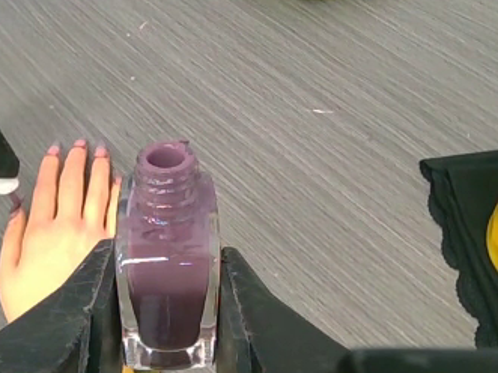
Is the width of the purple nail polish bottle above 4 cm? True or false?
=> false
How far does the camera sit from the purple nail polish bottle? [cm] Reply in plain English.
=> The depth is 11.3 cm.
How long is the purple nail polish bottle in reality? [cm] Reply in plain English.
=> It comes to about 4.8 cm.
